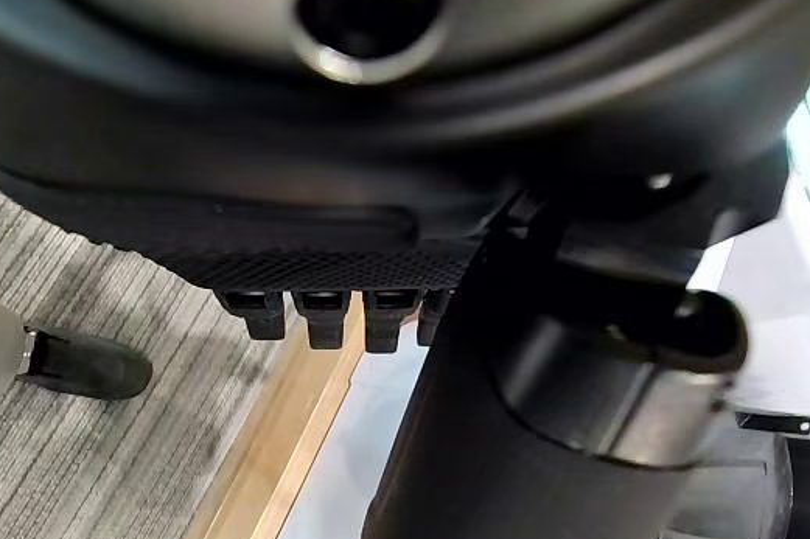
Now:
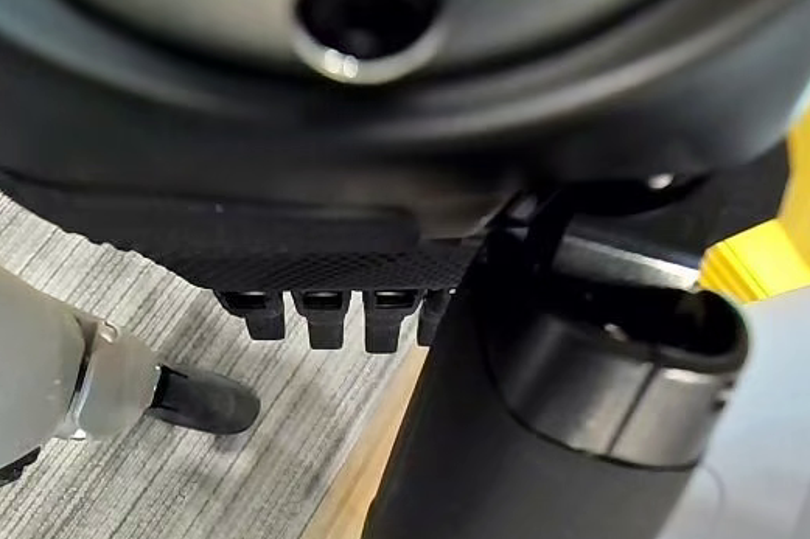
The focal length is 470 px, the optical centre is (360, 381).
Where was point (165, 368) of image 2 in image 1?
[41, 333]
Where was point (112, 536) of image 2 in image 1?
[4, 509]
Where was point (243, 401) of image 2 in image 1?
[133, 365]
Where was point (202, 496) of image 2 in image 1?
[99, 462]
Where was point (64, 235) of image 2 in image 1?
out of view
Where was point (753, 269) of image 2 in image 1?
hidden
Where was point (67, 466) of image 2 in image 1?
out of view
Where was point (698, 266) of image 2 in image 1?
on the gripper
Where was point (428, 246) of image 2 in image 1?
on the gripper
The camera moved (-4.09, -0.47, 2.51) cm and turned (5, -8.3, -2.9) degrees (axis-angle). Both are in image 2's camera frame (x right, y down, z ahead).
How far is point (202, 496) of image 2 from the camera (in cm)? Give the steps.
Match in image 1: (99, 462)
Lens distortion: small
Corrected for the turn = (99, 462) rotated by (-5, 8.3, 2.9) degrees = (174, 487)
Disparity in x = 174 - 202 = -28 px
Pixels from centre = 174 - 360 = -186 px
Depth = (focal length * move right - pixels from centre * move ahead) / disparity = (470 * (-4.09) - (-186) * 2.51) / (-28) = (-1922.3 - (-466.86)) / (-28) = -1455.44 / (-28) = 52.0 cm
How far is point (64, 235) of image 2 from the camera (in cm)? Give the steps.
Match in image 1: out of view, so can't triangulate
Depth: about 49.2 cm
